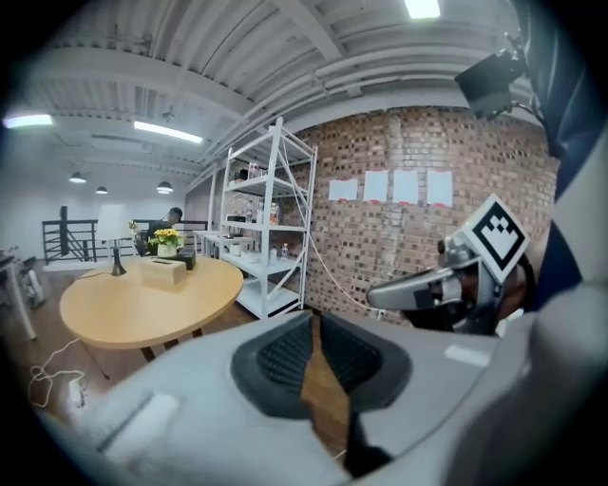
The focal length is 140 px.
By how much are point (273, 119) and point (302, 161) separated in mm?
865

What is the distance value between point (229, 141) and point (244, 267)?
238.5cm

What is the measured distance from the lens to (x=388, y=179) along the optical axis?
105.9 cm

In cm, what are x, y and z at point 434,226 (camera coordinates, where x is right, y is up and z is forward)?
(94.5, 11.5, 87.4)

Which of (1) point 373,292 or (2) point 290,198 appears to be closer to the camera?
(1) point 373,292

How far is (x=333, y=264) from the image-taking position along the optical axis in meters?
1.382

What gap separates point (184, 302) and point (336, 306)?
1.293m

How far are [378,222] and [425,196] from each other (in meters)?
0.433

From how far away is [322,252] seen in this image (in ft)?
4.764

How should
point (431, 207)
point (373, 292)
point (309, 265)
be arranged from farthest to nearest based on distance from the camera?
point (309, 265), point (431, 207), point (373, 292)

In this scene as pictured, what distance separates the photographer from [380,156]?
1.076m

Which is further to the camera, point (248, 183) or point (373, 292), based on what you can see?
point (248, 183)

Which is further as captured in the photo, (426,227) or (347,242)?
(347,242)

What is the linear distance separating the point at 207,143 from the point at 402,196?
393.8 centimetres

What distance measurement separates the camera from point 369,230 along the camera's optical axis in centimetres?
117.7

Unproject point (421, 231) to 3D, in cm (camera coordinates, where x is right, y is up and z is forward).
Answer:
(86.0, 8.1, 93.5)

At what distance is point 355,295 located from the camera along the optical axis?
4.096ft

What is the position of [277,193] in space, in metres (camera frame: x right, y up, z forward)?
(-0.393, 0.606, 1.706)

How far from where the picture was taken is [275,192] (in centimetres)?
165.3

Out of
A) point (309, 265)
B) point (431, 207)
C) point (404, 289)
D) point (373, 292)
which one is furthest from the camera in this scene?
point (309, 265)

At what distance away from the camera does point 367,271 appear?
1.193 meters

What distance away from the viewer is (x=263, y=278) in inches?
43.65

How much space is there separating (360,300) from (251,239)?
5.533ft
